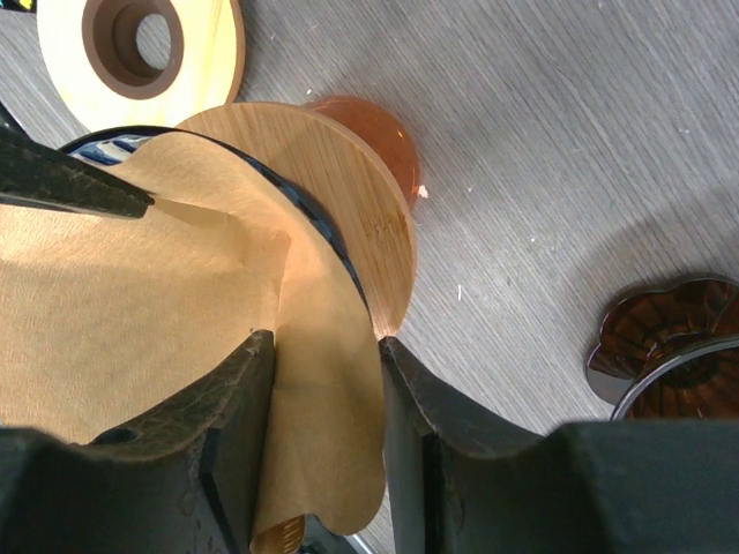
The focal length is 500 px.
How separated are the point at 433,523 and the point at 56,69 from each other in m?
0.32

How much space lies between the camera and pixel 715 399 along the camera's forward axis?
276 millimetres

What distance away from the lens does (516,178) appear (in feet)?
0.90

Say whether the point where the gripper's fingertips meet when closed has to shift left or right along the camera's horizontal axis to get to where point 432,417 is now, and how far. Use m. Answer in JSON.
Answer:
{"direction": "right", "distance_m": 0.024}

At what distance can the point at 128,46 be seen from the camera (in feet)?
0.92

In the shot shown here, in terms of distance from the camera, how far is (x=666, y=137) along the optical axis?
0.26 meters

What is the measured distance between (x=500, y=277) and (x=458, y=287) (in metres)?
0.03

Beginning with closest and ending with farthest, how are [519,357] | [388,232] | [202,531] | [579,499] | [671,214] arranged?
[579,499] < [202,531] < [388,232] < [671,214] < [519,357]

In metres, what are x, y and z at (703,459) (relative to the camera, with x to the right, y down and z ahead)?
(0.022, 0.012, 0.034)

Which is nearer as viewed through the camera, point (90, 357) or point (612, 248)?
point (90, 357)

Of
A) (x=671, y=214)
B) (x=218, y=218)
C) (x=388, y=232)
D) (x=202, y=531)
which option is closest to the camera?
(x=202, y=531)

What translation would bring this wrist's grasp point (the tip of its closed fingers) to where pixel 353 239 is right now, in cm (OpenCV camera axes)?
(0.9, -3.1, 0.3)

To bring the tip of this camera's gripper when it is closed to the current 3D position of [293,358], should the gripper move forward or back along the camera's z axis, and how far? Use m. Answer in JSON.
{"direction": "back", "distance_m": 0.029}

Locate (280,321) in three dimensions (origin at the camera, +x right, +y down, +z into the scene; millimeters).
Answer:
(-23, 11, 128)

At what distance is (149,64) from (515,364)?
0.935ft

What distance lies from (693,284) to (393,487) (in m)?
0.23

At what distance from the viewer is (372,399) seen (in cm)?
10.9

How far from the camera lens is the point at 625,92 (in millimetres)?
251

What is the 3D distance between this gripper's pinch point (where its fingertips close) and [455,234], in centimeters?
16.3

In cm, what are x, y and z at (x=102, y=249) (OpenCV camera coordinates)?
(-7.2, -0.7, 12.9)

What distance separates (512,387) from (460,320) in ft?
0.18

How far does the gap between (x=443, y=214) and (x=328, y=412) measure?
19.8 cm

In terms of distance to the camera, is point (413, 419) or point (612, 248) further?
point (612, 248)

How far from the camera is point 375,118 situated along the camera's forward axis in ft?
0.89

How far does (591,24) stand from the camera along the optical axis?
0.799 ft

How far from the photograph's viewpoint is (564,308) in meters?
0.30

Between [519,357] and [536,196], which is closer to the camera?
[536,196]
